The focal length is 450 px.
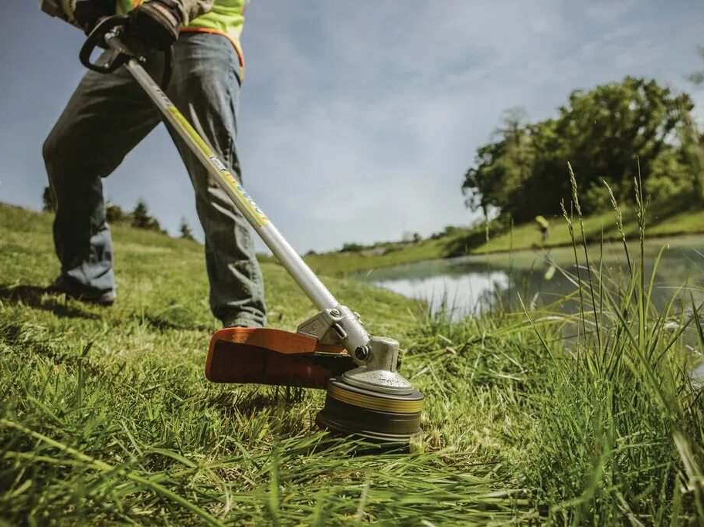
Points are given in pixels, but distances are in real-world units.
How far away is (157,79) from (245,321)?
160cm

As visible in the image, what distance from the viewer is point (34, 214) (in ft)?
47.3

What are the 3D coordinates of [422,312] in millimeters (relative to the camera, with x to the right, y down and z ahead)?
(508, 358, 3203)

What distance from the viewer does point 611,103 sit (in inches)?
1244

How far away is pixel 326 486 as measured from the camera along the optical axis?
1048 millimetres

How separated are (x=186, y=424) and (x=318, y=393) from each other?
2.15ft

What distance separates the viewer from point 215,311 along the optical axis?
8.78 ft

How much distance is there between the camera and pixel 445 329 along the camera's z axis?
2785mm

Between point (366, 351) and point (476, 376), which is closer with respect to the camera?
point (366, 351)

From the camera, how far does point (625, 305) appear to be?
1.40 meters

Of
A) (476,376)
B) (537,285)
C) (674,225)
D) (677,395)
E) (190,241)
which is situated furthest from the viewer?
(190,241)

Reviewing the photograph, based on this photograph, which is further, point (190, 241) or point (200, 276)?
point (190, 241)

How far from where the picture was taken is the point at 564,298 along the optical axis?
235cm

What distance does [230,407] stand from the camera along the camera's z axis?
1569mm

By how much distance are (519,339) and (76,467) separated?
84.1 inches

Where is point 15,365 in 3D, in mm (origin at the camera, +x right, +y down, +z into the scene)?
(-1062, 322, 1428)

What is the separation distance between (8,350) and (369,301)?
4669mm

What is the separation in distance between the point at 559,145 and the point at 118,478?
34.4 m

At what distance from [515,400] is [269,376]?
1.12 meters

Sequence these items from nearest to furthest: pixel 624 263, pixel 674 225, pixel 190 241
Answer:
1. pixel 624 263
2. pixel 674 225
3. pixel 190 241

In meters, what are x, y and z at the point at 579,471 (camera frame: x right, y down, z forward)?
(0.51, 0.47, 0.99)

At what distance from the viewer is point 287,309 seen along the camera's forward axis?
15.0ft

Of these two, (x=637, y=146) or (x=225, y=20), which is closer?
(x=225, y=20)
